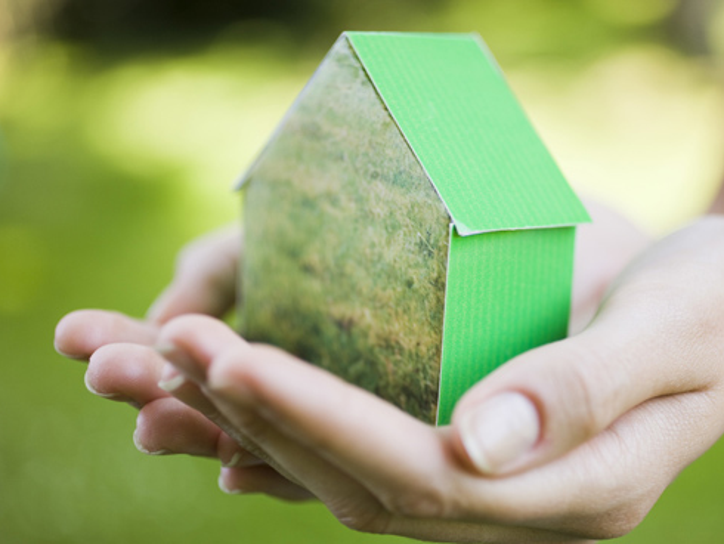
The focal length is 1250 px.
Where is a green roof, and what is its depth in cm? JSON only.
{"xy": [467, 130], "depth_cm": 31.2}
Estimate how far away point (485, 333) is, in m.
0.311
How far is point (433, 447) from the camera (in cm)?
25.7
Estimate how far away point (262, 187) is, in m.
0.360
